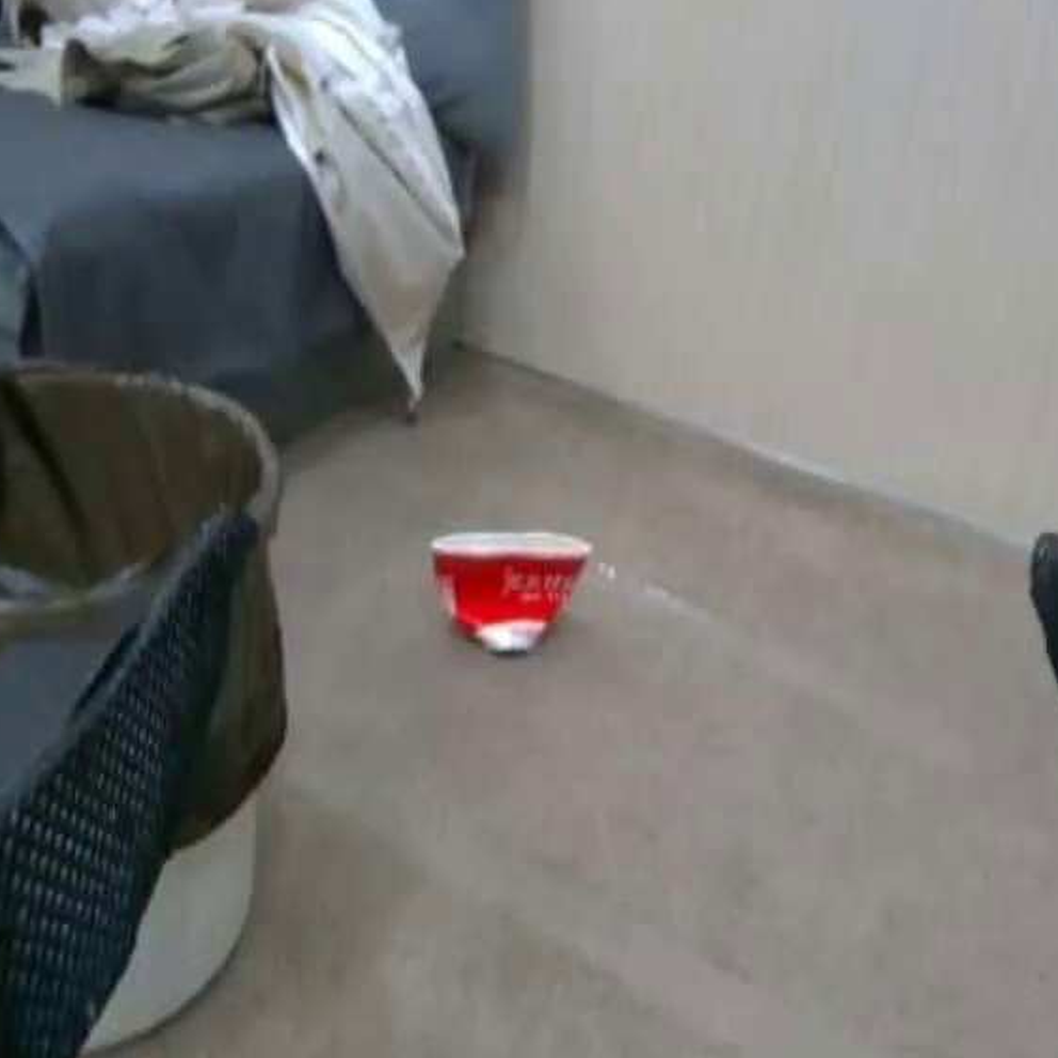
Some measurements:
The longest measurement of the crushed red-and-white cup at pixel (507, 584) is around 0.129 m.
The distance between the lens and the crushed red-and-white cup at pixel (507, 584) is 0.908 m.
